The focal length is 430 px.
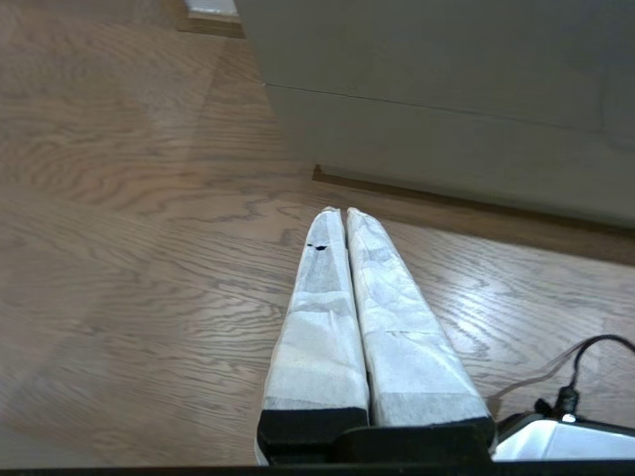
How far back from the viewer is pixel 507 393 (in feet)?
2.657

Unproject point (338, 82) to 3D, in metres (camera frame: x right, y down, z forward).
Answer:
(0.028, -0.212, 0.587)

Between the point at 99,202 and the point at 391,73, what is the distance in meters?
0.773

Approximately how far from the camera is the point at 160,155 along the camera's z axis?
1023mm

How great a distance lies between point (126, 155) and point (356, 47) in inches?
28.74

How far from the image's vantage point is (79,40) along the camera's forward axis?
114.8 cm

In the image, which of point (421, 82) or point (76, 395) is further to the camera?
point (76, 395)

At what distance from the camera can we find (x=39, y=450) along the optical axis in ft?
2.771

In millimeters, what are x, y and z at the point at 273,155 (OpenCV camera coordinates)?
(-103, -192, 996)

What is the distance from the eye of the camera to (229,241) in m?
0.945

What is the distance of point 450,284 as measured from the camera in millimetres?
878

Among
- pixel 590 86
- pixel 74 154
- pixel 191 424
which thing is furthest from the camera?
pixel 74 154

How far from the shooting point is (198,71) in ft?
3.548

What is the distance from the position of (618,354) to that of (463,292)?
29.8 cm

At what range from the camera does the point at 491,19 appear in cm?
42.7

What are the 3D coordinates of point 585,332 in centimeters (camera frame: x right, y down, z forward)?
(51.3, 18.3, 82.9)

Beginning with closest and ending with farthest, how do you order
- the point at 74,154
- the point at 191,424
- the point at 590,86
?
the point at 590,86
the point at 191,424
the point at 74,154

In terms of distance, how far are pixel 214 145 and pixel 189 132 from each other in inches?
3.03

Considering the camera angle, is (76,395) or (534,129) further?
(76,395)

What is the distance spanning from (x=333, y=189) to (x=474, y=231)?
1.022 ft

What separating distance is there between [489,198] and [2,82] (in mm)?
1277

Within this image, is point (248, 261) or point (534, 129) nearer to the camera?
point (534, 129)

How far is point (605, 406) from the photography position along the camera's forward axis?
2.590ft
